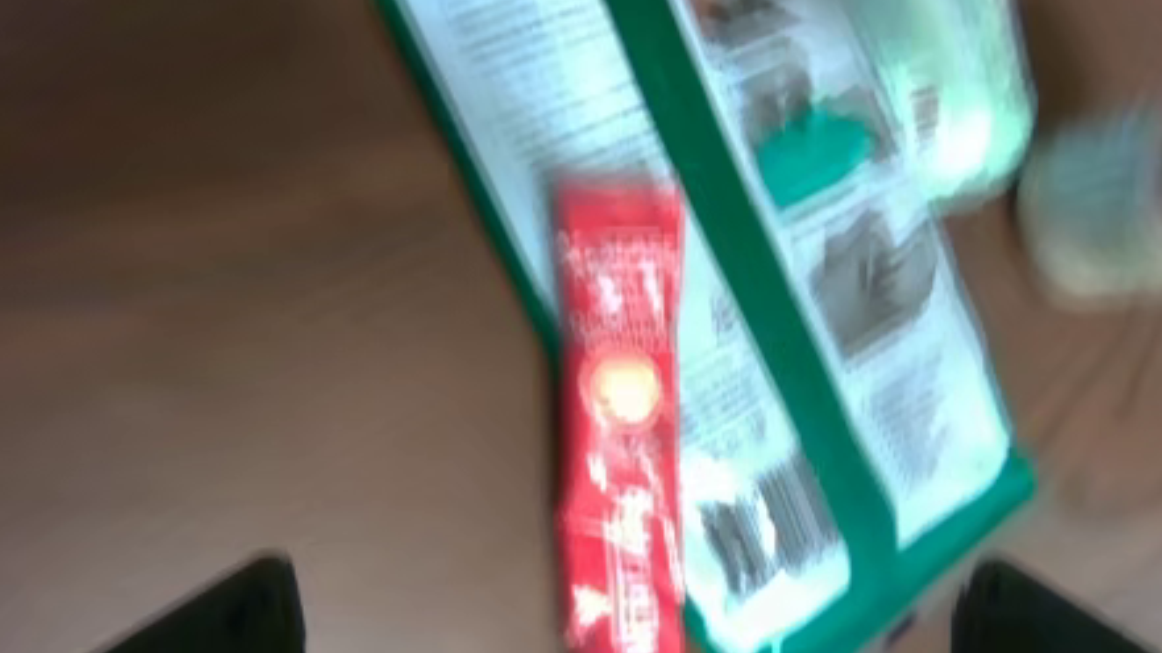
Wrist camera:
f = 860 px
| the barcode seen at 760,551 camera distance (cm) | 23 |
